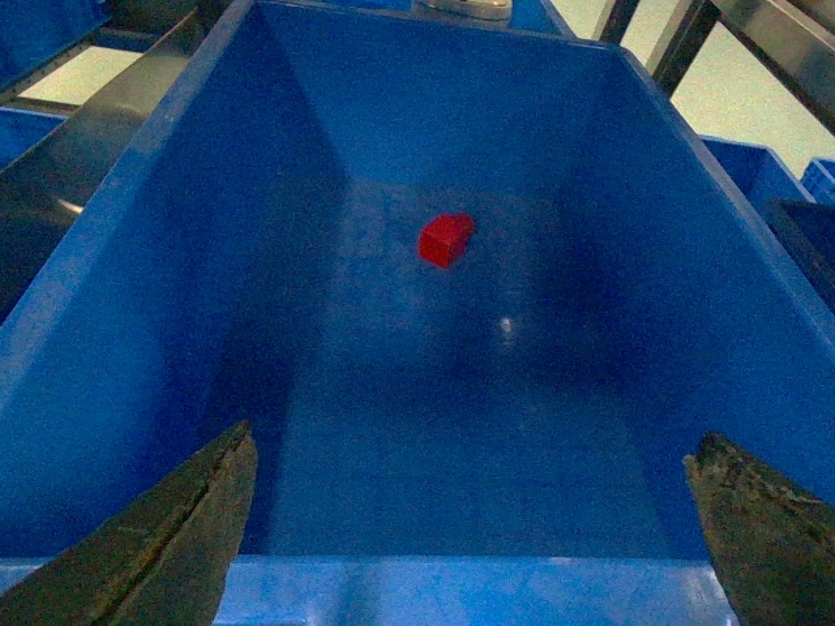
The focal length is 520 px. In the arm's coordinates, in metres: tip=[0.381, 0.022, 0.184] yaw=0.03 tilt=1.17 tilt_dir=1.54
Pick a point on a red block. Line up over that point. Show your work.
Red block: at (448, 241)
Spot straight below the gripper: (388, 615)
Error right in the picture: about 0.038 m
Error up in the picture: about 0.303 m
Picture right, in the arm's axes = (cos(yaw), sin(yaw)) = (cos(0.03), sin(0.03)) = (1.000, 0.030)
Picture up, in the arm's axes = (-sin(yaw), cos(yaw)) = (-0.030, 1.000)
Move = error right * picture right + error up * picture up = 0.038 * (1.000, 0.030) + 0.303 * (-0.030, 1.000) = (0.029, 0.304) m
Target = tip + move = (0.381, 0.022) + (0.029, 0.304) = (0.410, 0.326) m
Distance to move = sqrt(0.029^2 + 0.304^2) = 0.305 m
Lined up already (within 0.02 m)? 0.305 >= 0.02, so no
